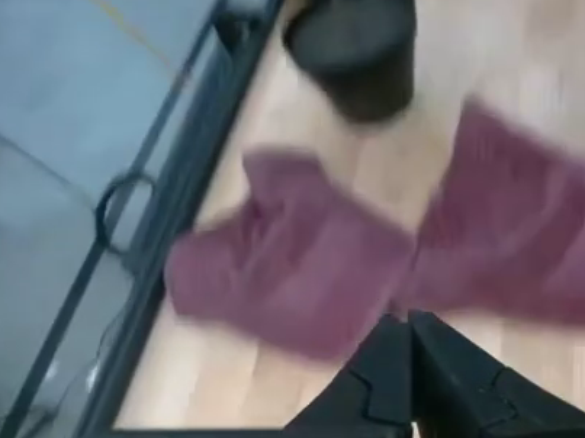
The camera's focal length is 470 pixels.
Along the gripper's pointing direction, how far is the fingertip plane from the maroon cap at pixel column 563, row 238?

approx. 197 mm

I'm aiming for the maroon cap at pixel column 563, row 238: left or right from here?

right

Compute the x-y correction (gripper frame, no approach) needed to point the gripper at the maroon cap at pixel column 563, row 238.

125 mm right, 49 mm down

